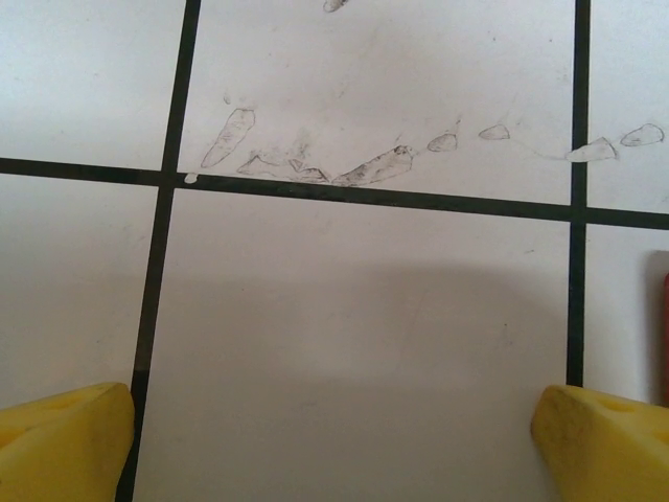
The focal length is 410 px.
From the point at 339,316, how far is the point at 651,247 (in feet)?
0.25

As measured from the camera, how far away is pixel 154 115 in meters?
0.10

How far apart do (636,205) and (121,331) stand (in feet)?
0.41

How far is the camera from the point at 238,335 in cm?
9.6

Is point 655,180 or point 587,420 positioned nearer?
point 587,420

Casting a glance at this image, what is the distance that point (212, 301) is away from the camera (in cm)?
9.8

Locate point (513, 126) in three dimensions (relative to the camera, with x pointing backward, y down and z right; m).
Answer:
(-0.101, -0.031, 0.045)

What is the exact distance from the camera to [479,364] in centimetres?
9.5

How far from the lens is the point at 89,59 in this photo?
10.5 centimetres

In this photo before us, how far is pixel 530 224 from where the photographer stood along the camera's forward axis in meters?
0.10

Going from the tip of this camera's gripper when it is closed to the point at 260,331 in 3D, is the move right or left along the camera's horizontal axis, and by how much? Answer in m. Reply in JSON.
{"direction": "left", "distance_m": 0.018}

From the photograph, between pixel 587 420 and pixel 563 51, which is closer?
pixel 587 420

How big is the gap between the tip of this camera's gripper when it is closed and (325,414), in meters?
0.004

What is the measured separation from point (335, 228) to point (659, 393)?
0.272ft

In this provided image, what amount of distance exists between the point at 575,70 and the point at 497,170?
0.109 ft

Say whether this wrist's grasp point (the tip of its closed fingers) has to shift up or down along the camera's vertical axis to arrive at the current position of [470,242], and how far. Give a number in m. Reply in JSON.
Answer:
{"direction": "up", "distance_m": 0.037}

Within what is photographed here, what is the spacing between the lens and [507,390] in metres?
0.09

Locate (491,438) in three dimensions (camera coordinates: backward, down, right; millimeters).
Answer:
(-93, 42, 36)

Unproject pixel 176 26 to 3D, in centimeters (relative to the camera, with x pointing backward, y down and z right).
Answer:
(-10.6, -5.9, -4.0)

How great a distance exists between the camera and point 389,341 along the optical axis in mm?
96

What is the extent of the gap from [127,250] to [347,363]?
0.194 feet

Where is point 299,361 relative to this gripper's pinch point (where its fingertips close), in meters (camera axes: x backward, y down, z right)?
(-0.002, -0.009, -0.009)

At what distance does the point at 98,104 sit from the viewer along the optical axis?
104 mm

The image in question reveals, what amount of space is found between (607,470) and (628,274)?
46 millimetres
